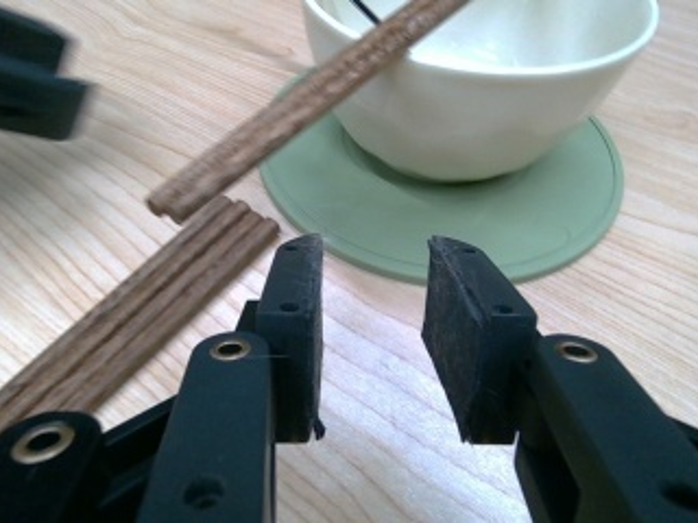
Prompt: At what distance from the camera does pixel x=217, y=168 appear, in mm? A rough figure will do. Number only.
Response: 94

Prompt: How far is pixel x=677, y=384 located from pixel x=587, y=55, in mm? A rough figure will do. Number only.
Response: 126

Prompt: Check if pixel x=557, y=42 is closer to camera than pixel x=640, y=103.
Response: Yes.

Prompt: Is it pixel x=413, y=127 or pixel x=31, y=205 that's closer to the camera?
Response: pixel x=413, y=127

